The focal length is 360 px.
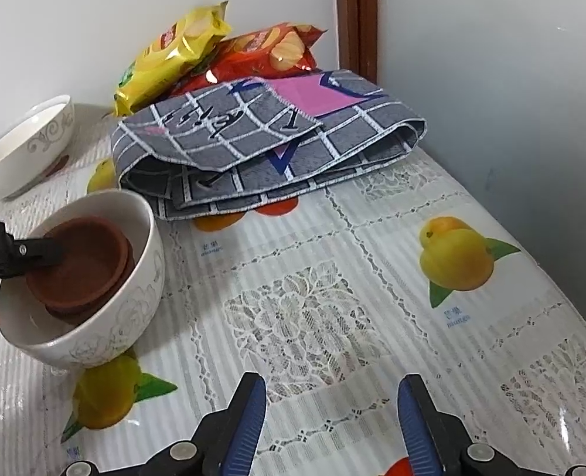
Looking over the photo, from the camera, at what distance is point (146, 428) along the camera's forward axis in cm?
17.1

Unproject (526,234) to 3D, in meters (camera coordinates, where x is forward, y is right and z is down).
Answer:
(0.372, 0.280, -0.013)

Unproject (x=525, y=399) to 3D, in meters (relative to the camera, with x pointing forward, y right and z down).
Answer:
(0.153, 0.127, 0.085)

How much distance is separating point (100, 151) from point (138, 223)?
0.869ft

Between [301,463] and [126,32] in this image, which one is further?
[126,32]

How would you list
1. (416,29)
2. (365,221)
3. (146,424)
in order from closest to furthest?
(146,424) → (365,221) → (416,29)

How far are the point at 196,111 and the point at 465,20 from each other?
1.072 ft

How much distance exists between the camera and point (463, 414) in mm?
156

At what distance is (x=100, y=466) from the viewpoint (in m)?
0.154

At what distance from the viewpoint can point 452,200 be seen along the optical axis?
0.876ft

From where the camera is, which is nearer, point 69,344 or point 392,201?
point 69,344

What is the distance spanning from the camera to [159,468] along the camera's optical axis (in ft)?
0.205

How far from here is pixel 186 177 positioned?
0.932ft

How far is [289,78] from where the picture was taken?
0.367 meters

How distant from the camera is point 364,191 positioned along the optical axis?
0.284m

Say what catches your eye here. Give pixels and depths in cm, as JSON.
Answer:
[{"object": "tablecloth", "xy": [500, 315], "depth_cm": 19.3}]

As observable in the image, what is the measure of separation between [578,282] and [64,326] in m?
0.477

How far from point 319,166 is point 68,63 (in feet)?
1.555
